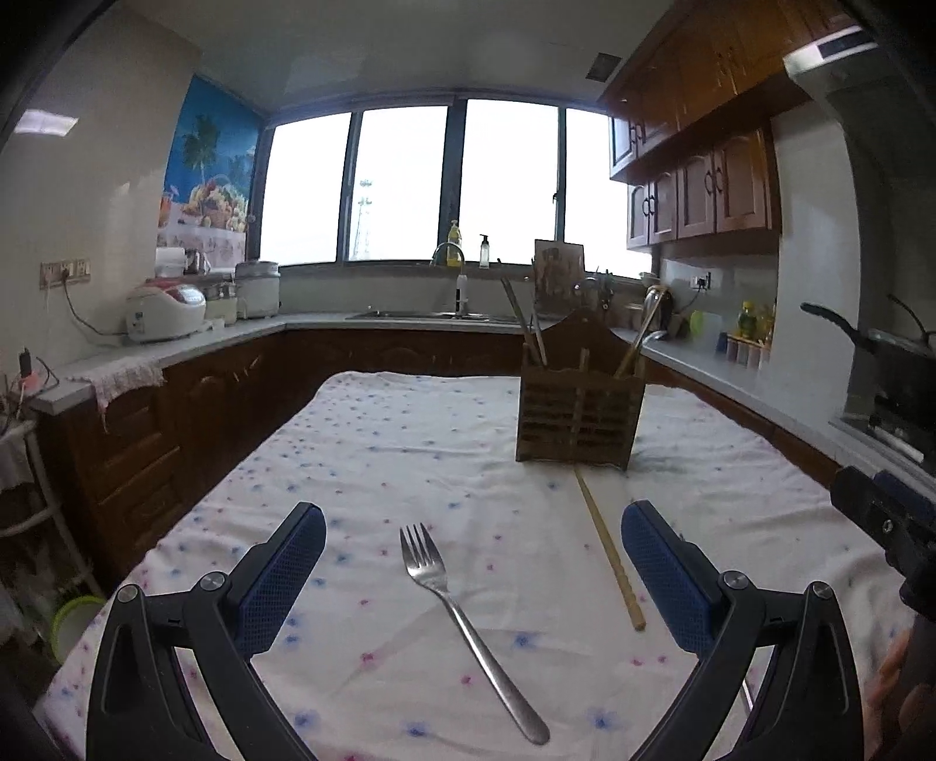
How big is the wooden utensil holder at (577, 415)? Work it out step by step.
Physical span ≈ 19.2 cm
Edge pixels: (576, 462), (588, 309)
Apparent span = sqrt((588 - 576)^2 + (462 - 309)^2) = 153 px
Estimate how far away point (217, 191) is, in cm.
142.2
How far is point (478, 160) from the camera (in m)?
1.841
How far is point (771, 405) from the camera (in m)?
0.536
